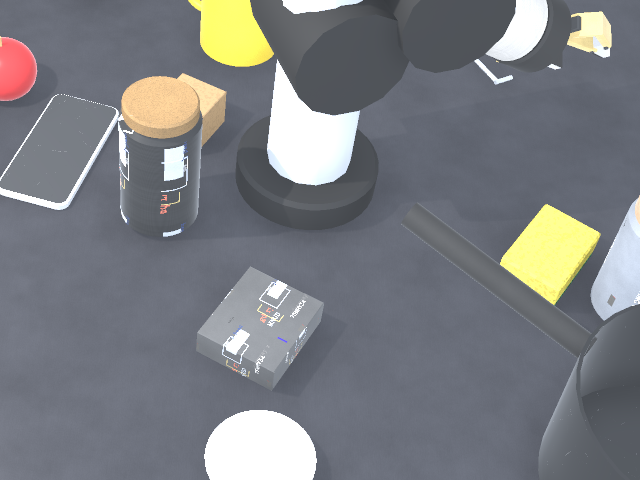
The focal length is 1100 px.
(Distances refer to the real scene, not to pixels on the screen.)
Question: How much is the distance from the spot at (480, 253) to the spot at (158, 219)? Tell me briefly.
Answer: Roughly 29.5 cm in a straight line.

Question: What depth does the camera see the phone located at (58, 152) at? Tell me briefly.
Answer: Approximately 104.0 cm.

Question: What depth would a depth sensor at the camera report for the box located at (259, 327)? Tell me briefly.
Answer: I'd estimate 90.7 cm.

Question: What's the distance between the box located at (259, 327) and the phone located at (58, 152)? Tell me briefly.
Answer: Around 28.4 cm, point to point.

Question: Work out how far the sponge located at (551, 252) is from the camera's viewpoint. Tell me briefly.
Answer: I'd say 99.7 cm.

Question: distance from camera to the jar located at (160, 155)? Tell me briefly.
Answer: Its depth is about 91.2 cm.

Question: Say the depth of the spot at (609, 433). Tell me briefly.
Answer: I'd say 90.6 cm.

